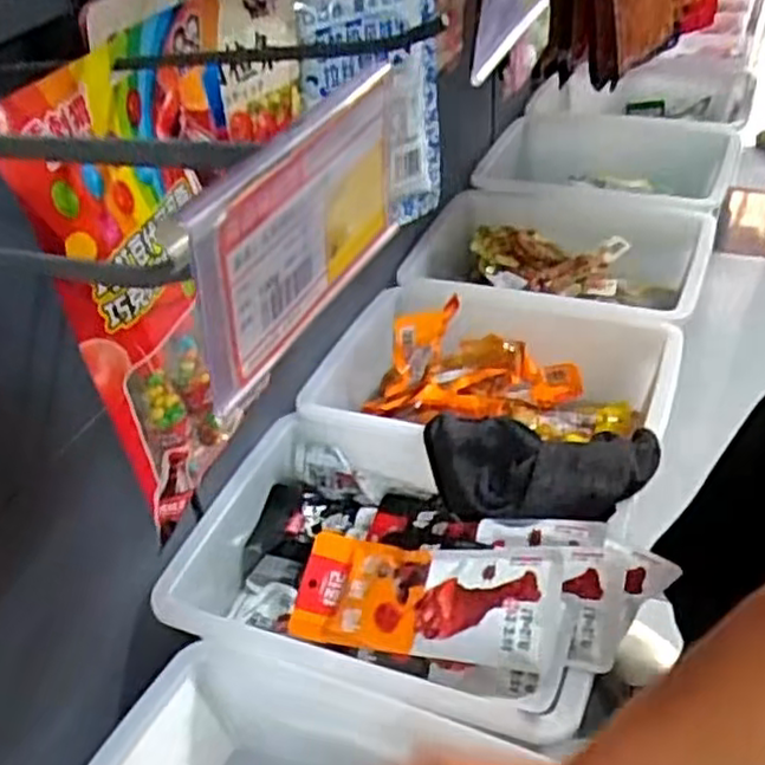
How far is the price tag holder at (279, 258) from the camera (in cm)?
16.9
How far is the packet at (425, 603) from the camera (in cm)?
65.0
